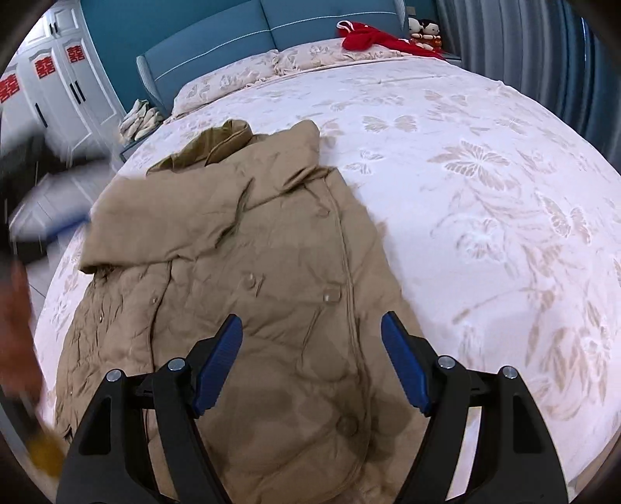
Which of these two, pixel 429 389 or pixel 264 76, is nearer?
pixel 429 389

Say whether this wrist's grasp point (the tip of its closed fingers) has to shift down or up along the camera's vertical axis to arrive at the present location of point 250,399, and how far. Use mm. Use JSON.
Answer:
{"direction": "down", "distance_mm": 62}

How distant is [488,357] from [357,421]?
0.11 metres

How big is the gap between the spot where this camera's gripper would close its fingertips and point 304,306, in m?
0.04

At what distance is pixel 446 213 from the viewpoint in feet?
0.76

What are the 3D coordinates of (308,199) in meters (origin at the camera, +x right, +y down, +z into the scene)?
(-0.002, -0.058, 0.258)

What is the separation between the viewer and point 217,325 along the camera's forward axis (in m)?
0.18

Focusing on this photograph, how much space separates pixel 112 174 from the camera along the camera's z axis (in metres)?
1.29

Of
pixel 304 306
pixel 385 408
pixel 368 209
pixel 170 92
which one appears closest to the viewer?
pixel 385 408

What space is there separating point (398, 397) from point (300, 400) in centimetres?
6.1

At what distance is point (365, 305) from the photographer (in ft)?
0.54

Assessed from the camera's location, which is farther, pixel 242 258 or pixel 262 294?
pixel 242 258

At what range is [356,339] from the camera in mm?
149

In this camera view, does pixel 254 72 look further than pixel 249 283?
Yes

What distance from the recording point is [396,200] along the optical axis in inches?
10.34

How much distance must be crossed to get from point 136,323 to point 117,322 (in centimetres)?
4.4

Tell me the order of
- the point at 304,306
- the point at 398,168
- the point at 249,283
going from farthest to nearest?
1. the point at 398,168
2. the point at 249,283
3. the point at 304,306

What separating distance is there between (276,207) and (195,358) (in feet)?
0.67

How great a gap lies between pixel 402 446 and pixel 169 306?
0.744ft

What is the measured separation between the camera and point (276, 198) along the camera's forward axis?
10.70 inches

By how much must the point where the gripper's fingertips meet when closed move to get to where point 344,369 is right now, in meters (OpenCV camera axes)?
(0.021, 0.038, 0.009)

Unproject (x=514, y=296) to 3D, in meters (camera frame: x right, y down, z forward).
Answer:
(0.182, 0.040, 0.153)

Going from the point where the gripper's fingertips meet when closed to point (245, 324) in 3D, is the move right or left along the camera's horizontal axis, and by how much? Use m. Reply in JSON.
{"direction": "left", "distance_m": 0.052}

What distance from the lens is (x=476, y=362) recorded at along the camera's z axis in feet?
0.44

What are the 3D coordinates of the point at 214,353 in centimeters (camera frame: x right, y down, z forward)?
(-3.6, 3.8, 7.9)

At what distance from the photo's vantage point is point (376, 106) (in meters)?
0.47

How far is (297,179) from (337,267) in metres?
0.14
